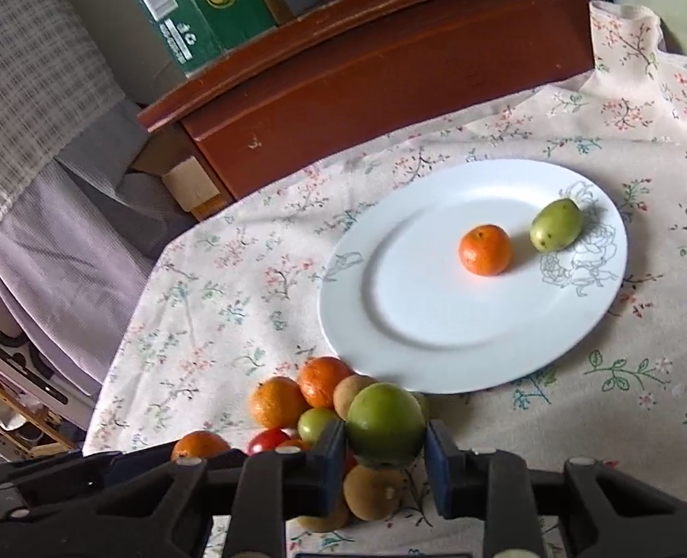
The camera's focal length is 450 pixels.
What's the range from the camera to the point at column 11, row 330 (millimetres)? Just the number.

705

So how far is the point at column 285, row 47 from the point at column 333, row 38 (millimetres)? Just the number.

44

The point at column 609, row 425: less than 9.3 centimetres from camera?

Nope.

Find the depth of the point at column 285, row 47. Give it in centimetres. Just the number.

37.1

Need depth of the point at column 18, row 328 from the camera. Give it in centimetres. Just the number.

70.8

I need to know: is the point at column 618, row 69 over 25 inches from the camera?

Nope.

